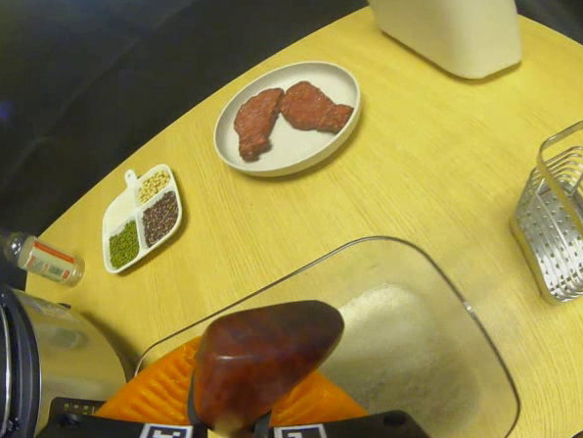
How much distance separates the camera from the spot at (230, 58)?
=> approx. 52.7 cm
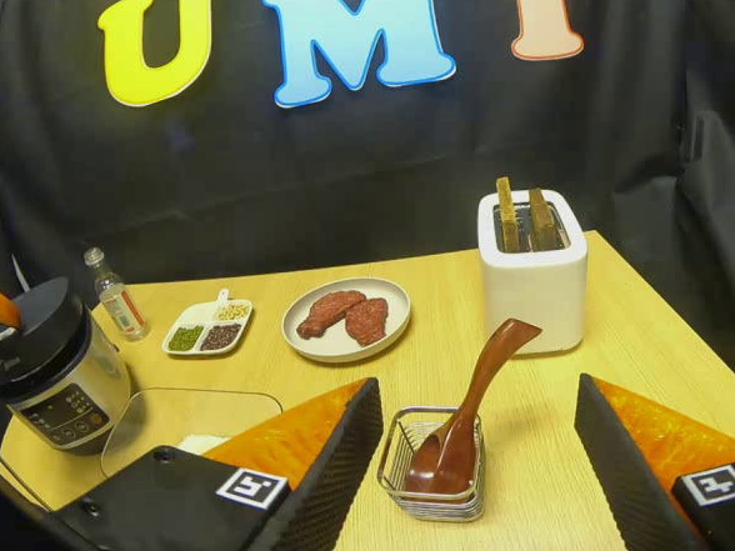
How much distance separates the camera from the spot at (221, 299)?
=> approx. 73.6 cm
